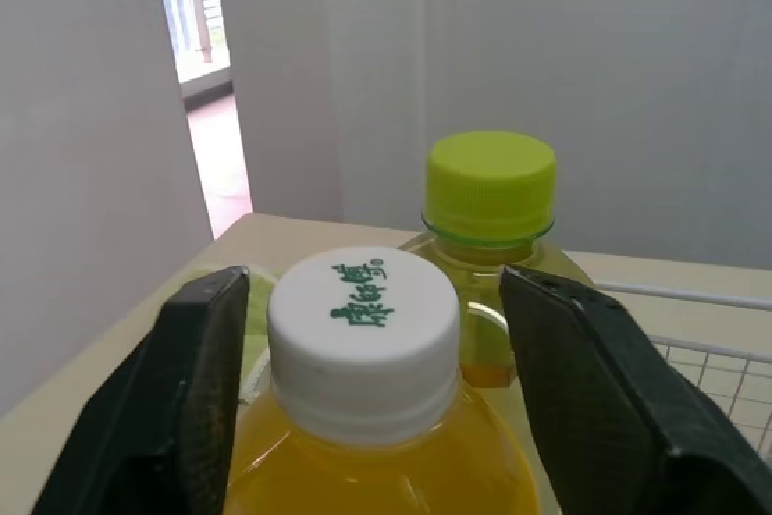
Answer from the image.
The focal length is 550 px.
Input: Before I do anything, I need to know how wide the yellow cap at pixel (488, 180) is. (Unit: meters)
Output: 0.025 m.
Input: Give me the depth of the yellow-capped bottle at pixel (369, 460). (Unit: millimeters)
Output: 86 mm.
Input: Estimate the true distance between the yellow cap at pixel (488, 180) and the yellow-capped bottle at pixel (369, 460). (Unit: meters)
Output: 0.055 m.
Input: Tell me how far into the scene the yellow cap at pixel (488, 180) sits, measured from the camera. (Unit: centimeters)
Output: 10.5 cm.
